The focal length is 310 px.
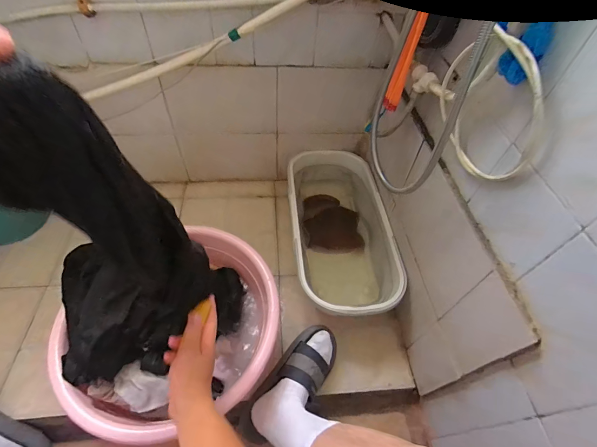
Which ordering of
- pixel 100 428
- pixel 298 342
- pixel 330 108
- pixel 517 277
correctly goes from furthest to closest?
pixel 330 108
pixel 298 342
pixel 100 428
pixel 517 277

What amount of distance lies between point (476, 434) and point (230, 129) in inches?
35.62

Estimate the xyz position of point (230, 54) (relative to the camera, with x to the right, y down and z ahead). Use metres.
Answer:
(-0.165, -0.408, 0.755)

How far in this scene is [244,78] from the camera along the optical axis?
805 mm

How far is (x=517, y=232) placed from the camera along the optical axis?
1.396 feet

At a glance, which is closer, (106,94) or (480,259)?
(480,259)

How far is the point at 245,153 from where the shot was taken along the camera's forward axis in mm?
991

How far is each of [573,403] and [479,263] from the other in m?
0.192

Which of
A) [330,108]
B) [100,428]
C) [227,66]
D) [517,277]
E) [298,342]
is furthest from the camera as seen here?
[330,108]

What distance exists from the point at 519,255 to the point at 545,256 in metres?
0.038

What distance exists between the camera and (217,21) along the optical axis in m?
0.713

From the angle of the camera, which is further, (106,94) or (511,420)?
(106,94)

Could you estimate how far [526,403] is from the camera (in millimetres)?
424

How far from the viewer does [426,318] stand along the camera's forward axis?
0.652m

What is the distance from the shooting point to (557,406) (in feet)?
1.249

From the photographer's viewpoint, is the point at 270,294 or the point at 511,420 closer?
the point at 511,420

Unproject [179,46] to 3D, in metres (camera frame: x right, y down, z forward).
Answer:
(-0.282, -0.421, 0.741)

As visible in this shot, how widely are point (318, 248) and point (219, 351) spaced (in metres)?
0.421

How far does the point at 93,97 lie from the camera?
74.3 centimetres

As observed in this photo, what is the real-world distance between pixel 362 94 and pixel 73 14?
26.89 inches

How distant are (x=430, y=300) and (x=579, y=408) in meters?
0.288

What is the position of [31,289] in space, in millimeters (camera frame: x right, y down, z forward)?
(-679, 167, 794)

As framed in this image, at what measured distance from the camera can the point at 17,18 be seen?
0.652 metres
